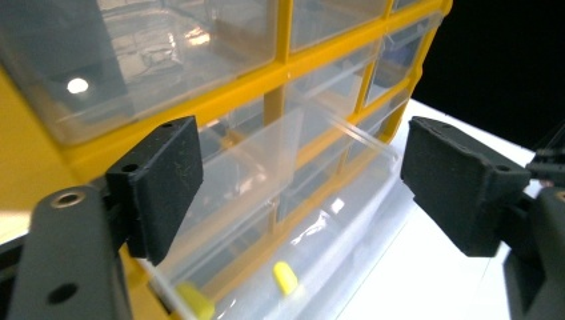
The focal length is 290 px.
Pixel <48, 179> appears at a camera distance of 98 mm.
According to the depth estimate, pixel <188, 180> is 99 mm from the camera.
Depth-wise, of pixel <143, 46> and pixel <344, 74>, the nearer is pixel <143, 46>.
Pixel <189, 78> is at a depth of 132 mm.
